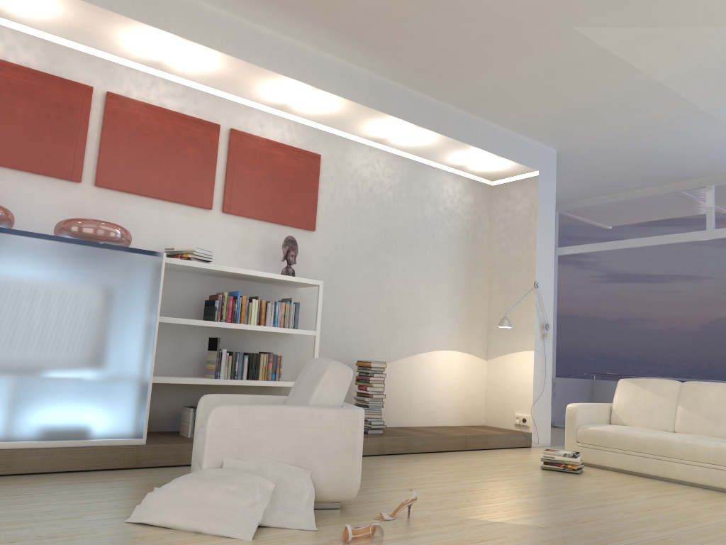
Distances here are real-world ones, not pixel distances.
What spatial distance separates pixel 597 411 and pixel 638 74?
3.24 meters

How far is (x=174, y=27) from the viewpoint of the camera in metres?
4.83

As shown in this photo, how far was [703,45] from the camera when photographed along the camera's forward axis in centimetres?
515

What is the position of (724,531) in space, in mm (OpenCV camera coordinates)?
(2113, 1516, 3678)

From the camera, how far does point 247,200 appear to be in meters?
5.87

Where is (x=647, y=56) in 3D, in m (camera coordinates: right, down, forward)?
(2.44, -1.85, 5.39)

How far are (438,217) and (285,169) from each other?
214 cm

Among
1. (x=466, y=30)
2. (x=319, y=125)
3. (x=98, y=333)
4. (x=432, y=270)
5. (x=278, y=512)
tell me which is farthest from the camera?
(x=432, y=270)

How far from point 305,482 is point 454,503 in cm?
110

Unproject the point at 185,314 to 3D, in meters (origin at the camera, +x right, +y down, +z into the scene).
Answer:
(-1.54, 0.36, 5.46)

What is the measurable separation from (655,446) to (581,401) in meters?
5.13

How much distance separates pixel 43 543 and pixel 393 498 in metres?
2.06

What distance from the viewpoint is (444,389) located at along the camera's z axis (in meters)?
7.31

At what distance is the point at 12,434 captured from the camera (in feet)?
13.1

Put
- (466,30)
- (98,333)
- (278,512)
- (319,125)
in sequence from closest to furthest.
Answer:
(278,512), (98,333), (466,30), (319,125)

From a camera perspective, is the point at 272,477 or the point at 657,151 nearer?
the point at 272,477

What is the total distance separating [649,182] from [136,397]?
24.4 ft

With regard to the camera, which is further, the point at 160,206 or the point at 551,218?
the point at 551,218

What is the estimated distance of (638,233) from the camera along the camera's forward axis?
1327 centimetres

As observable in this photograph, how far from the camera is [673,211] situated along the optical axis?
10.00 m

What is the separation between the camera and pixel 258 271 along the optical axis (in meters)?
5.41

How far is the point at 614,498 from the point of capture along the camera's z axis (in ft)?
14.7
